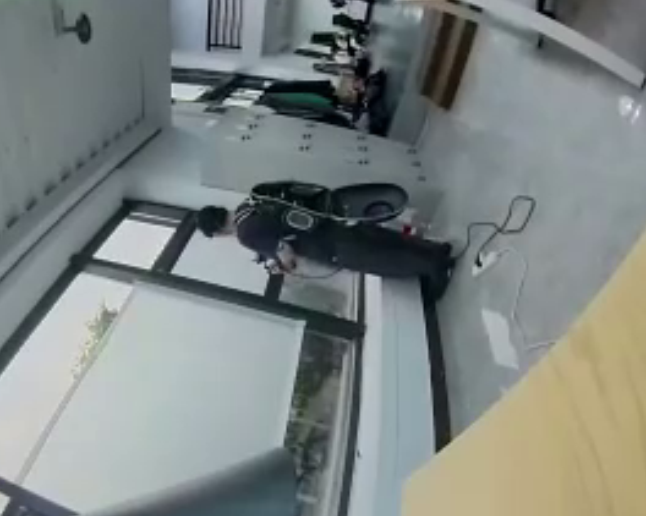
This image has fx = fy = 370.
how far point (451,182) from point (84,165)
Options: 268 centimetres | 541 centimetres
268 centimetres
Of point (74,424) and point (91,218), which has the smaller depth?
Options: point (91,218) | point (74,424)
point (74,424)
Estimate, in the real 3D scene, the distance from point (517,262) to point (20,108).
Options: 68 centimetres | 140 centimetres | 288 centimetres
288 centimetres
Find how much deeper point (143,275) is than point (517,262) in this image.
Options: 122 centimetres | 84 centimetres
84 centimetres
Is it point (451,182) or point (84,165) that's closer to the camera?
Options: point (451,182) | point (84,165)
point (451,182)
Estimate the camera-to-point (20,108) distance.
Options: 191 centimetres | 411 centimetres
191 centimetres
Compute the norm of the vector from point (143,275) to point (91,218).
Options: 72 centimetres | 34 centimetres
72 centimetres
